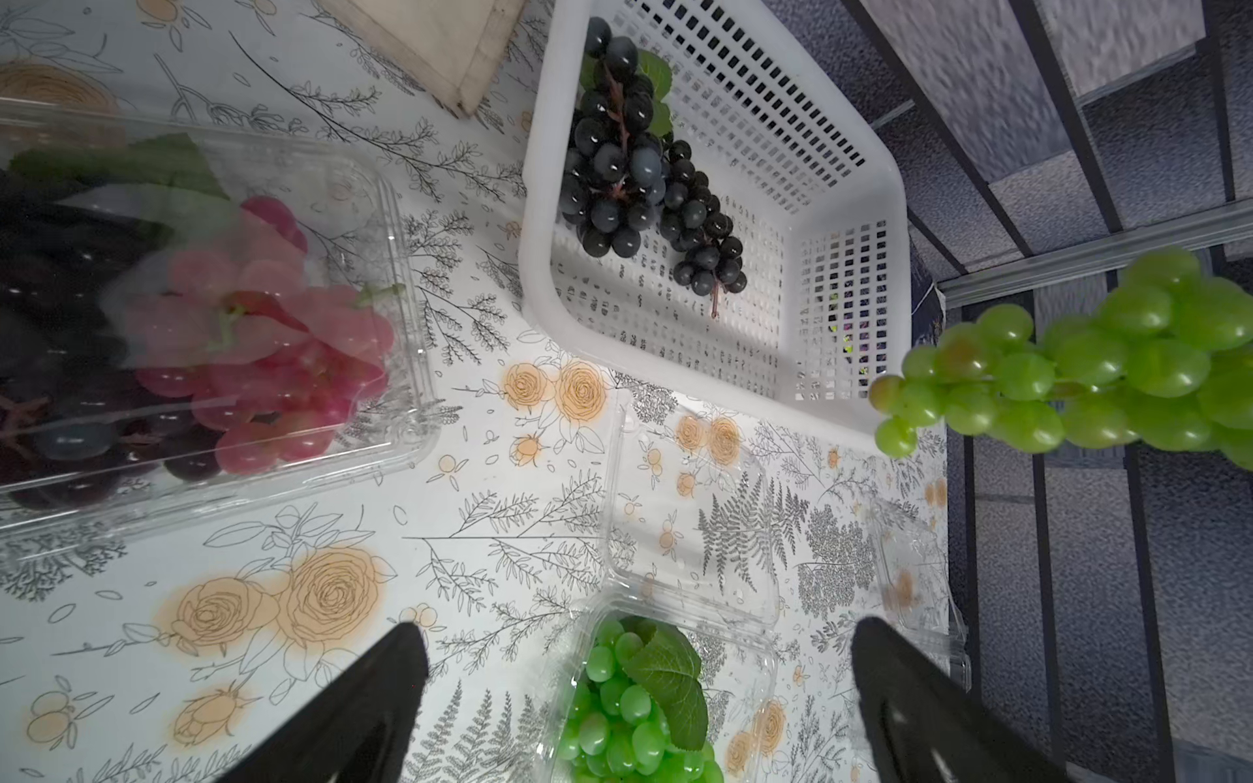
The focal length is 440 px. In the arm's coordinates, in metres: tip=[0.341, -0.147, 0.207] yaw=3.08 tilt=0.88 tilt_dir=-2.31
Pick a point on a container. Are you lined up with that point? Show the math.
Container: pixel (202, 319)
Going straight down, the gripper lands at: (426, 538)
Error right in the picture ≈ -0.091 m
Error up in the picture ≈ 0.081 m
Picture right, in the arm's axes = (cos(yaw), sin(yaw)) = (cos(3.08), sin(3.08)) = (-0.998, 0.062)
Picture up, in the arm's axes = (-sin(yaw), cos(yaw)) = (-0.062, -0.998)
Move = error right × picture right + error up × picture up = -0.091 × (-0.998, 0.062) + 0.081 × (-0.062, -0.998) = (0.086, -0.086) m
Goal = tip + move = (0.341, -0.147) + (0.086, -0.086) = (0.427, -0.233) m
Distance to move = √(0.086² + (-0.086)²) = 0.122 m
Lined up (within 0.02 m)? 0.122 ≥ 0.02, so no
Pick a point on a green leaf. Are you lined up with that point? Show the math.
Green leaf: pixel (663, 667)
Going straight down, the gripper lands at: (426, 538)
Error right in the picture ≈ 0.131 m
Error up in the picture ≈ -0.076 m
Picture right, in the arm's axes = (cos(yaw), sin(yaw)) = (cos(3.08), sin(3.08)) = (-0.998, 0.062)
Picture up, in the arm's axes = (-sin(yaw), cos(yaw)) = (-0.062, -0.998)
Move = error right × picture right + error up × picture up = 0.131 × (-0.998, 0.062) + (-0.076) × (-0.062, -0.998) = (-0.126, 0.084) m
Goal = tip + move = (0.341, -0.147) + (-0.126, 0.084) = (0.215, -0.063) m
Distance to move = √((-0.126)² + 0.084²) = 0.151 m
Lined up (within 0.02 m)? 0.151 ≥ 0.02, so no
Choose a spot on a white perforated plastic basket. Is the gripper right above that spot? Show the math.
White perforated plastic basket: pixel (798, 344)
Going straight down, the gripper lands at: (426, 538)
Error right in the picture ≈ 0.325 m
Error up in the picture ≈ 0.150 m
Picture right, in the arm's axes = (cos(yaw), sin(yaw)) = (cos(3.08), sin(3.08)) = (-0.998, 0.062)
Picture up, in the arm's axes = (-sin(yaw), cos(yaw)) = (-0.062, -0.998)
Move = error right × picture right + error up × picture up = 0.325 × (-0.998, 0.062) + 0.150 × (-0.062, -0.998) = (-0.334, -0.130) m
Goal = tip + move = (0.341, -0.147) + (-0.334, -0.130) = (0.007, -0.277) m
Distance to move = √((-0.334)² + (-0.130)²) = 0.358 m
Lined up (within 0.02 m)? 0.358 ≥ 0.02, so no
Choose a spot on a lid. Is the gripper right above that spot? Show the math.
Lid: pixel (694, 504)
Going straight down, the gripper lands at: (426, 538)
Error right in the picture ≈ 0.202 m
Error up in the picture ≈ 0.009 m
Picture right, in the arm's axes = (cos(yaw), sin(yaw)) = (cos(3.08), sin(3.08)) = (-0.998, 0.062)
Picture up, in the arm's axes = (-sin(yaw), cos(yaw)) = (-0.062, -0.998)
Move = error right × picture right + error up × picture up = 0.202 × (-0.998, 0.062) + 0.009 × (-0.062, -0.998) = (-0.202, 0.004) m
Goal = tip + move = (0.341, -0.147) + (-0.202, 0.004) = (0.139, -0.143) m
Distance to move = √((-0.202)² + 0.004²) = 0.202 m
Lined up (within 0.02 m)? 0.202 ≥ 0.02, so no
